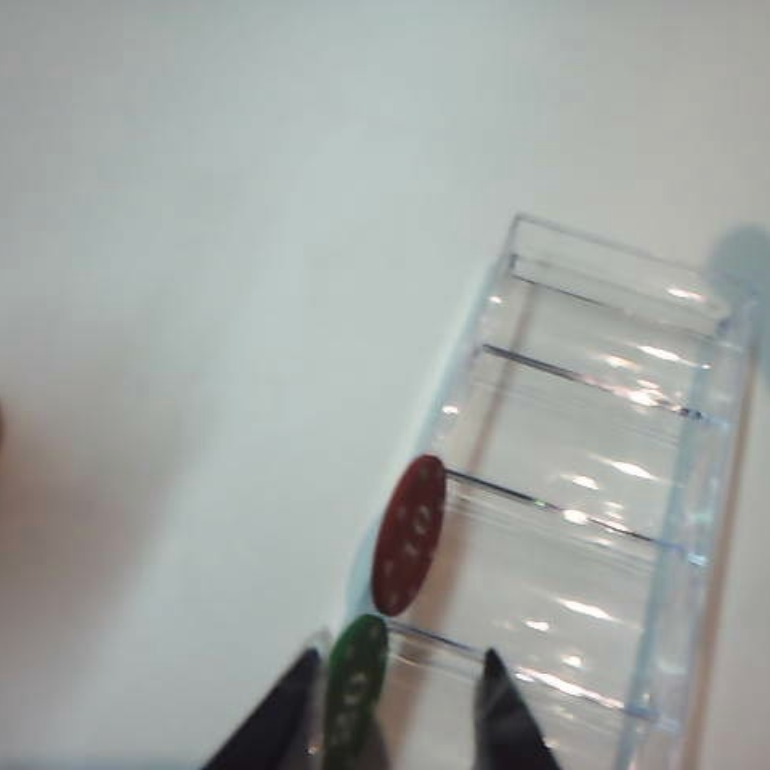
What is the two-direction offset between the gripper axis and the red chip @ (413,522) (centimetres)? Left 0.5cm; down 2.9cm.
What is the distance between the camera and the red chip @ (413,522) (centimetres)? 16.7cm.
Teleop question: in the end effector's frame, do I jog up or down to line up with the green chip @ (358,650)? Down.
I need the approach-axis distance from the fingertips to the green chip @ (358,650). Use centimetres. 4.1cm.
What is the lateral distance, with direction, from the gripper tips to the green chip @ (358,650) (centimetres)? Left 1.4cm.
